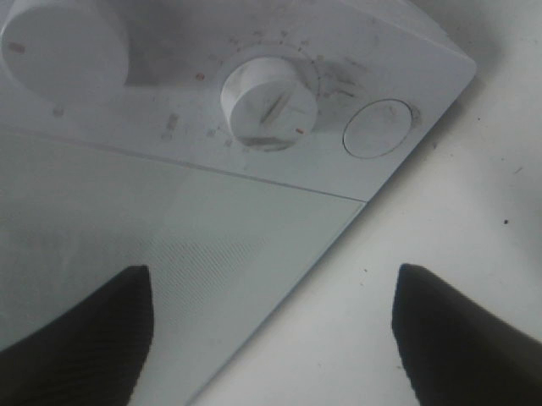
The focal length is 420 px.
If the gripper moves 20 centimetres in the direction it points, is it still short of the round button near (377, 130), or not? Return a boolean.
false
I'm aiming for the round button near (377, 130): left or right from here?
right
